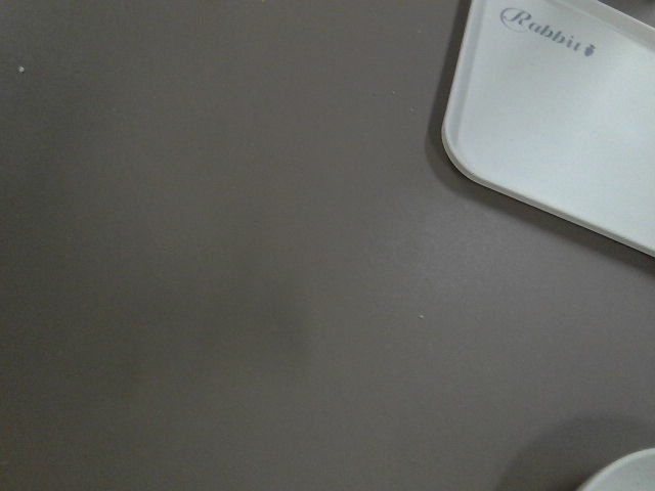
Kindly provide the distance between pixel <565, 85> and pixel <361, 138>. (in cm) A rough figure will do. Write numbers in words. eighteen centimetres
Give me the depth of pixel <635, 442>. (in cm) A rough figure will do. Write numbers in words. twenty-eight centimetres
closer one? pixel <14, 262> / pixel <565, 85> pixel <14, 262>
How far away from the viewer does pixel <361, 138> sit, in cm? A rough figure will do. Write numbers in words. thirty-one centimetres
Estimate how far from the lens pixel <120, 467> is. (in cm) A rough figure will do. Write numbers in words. twenty-one centimetres
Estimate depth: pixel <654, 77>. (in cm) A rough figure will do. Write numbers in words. forty centimetres
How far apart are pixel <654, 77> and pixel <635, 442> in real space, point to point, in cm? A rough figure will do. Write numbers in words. thirty centimetres
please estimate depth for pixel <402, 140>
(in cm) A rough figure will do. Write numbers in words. thirty-two centimetres
